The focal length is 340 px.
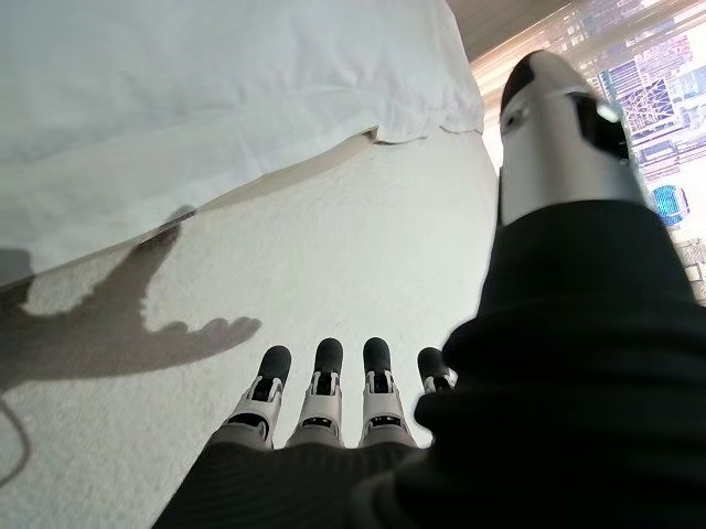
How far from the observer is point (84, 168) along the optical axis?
183mm

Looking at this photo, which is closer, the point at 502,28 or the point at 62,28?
the point at 62,28

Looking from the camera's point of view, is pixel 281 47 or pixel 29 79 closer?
pixel 29 79

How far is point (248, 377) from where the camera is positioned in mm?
239

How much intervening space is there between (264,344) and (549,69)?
231mm

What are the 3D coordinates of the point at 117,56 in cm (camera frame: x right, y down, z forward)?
(-13.6, -12.7, 19.4)

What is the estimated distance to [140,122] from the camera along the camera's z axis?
0.196 metres

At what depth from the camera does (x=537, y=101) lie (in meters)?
0.065

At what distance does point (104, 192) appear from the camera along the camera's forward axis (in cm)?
18.9

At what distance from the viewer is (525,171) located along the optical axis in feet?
0.208

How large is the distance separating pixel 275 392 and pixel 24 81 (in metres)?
0.207

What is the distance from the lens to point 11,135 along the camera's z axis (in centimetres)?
17.1

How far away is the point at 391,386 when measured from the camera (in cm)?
13.8

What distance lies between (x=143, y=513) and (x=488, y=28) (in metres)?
2.313

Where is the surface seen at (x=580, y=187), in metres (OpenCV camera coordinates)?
(0.038, -0.014, 0.055)

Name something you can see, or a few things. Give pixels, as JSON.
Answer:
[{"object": "blanket", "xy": [331, 254]}]

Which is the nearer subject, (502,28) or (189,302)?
(189,302)
